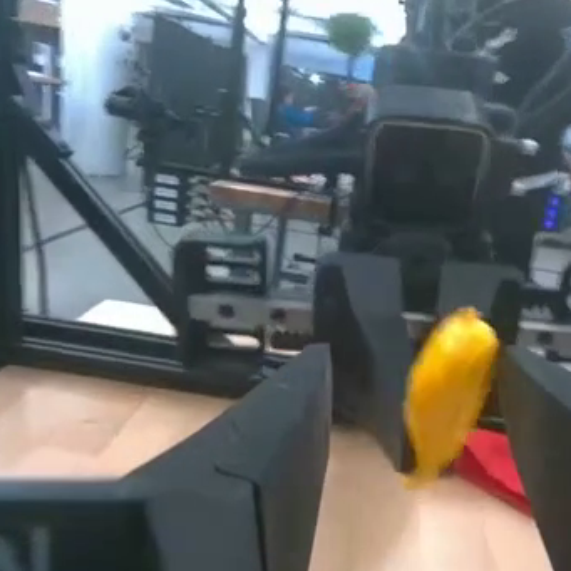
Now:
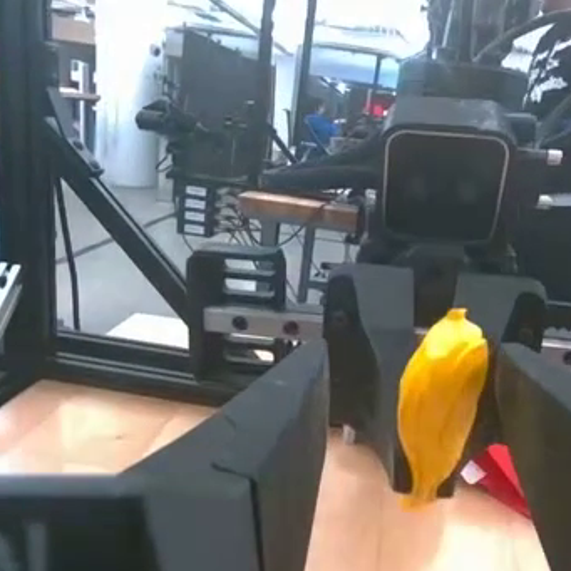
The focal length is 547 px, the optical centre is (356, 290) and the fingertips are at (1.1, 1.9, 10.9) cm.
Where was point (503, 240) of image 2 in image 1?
[479, 227]
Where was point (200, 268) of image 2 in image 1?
[184, 256]
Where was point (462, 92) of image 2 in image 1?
[438, 81]
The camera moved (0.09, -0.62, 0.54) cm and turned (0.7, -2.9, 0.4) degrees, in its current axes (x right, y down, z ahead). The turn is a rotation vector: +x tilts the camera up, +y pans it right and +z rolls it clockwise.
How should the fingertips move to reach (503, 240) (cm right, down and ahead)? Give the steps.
In image 1: (479, 227)
Lens distortion: small
Corrected for the turn = (479, 227) rotated by (-0.7, 2.9, -0.4) degrees = (508, 232)
Disparity in y = 232 - 240 = -8 px, too small to triangulate
Estimated depth ≈ 21.3 cm
Right of the camera = (x - centre x) · depth / focal length = (503 - 356) · 21.3 / 547 = 5.7 cm
Down from the camera = (y - centre y) · depth / focal length = (240 - 290) · 21.3 / 547 = -1.9 cm
Offset = (right, down, depth) - fingertips = (5.7, -1.9, 21.3) - (1.1, 1.9, 10.9) = (4.6, -3.8, 10.4) cm
Between the fingers? no
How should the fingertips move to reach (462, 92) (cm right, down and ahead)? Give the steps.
In image 1: (438, 81)
Lens distortion: small
Corrected for the turn = (438, 81) rotated by (-0.7, 2.9, -0.4) degrees = (465, 86)
Disparity in y = 86 - 92 = -6 px, too small to triangulate
Estimated depth ≈ 25.0 cm
Right of the camera = (x - centre x) · depth / focal length = (462 - 356) · 25.0 / 547 = 4.8 cm
Down from the camera = (y - centre y) · depth / focal length = (92 - 290) · 25.0 / 547 = -9.0 cm
Offset = (right, down, depth) - fingertips = (4.8, -9.0, 25.0) - (1.1, 1.9, 10.9) = (3.7, -10.9, 14.1) cm
Between the fingers? no
